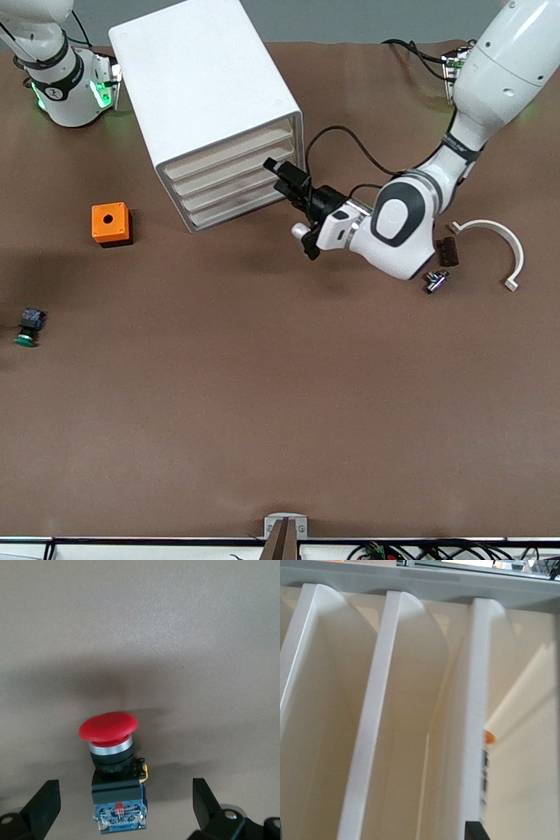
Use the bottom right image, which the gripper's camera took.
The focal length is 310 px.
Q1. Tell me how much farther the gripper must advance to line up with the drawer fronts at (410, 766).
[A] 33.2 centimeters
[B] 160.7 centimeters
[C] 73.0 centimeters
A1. A

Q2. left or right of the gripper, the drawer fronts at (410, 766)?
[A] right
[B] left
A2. A

